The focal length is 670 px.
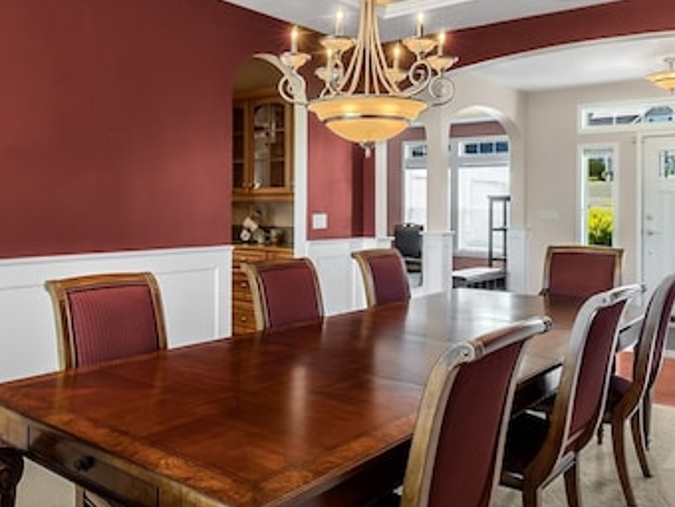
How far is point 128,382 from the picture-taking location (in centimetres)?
194

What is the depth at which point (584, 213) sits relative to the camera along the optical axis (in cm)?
820

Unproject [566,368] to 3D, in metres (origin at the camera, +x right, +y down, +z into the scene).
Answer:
(0.70, 0.35, 2.12)

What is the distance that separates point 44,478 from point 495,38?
3.97 m

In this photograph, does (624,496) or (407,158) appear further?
(407,158)

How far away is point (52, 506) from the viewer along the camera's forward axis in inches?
109

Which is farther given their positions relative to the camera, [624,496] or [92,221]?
[92,221]

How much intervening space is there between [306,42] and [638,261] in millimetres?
4966

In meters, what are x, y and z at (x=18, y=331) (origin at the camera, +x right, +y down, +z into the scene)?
(-1.58, 0.38, 3.25)

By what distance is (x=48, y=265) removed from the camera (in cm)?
333

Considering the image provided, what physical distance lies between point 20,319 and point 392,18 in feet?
10.1

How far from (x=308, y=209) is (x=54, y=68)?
7.64 ft

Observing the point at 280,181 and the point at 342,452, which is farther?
the point at 280,181

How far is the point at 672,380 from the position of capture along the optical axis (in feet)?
16.3

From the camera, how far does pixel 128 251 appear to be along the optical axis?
3.74 metres

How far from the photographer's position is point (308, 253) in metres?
5.20

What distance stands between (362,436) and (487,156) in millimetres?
9482

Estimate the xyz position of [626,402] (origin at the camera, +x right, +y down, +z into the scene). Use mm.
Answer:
(1206, 617, 2931)

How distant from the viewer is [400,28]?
4845mm

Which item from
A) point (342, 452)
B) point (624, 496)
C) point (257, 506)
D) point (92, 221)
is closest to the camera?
point (257, 506)

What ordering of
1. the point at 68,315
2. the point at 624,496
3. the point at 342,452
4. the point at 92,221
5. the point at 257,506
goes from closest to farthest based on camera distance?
the point at 257,506
the point at 342,452
the point at 68,315
the point at 624,496
the point at 92,221

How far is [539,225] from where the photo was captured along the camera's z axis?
850 centimetres

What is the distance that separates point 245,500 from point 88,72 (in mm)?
2882
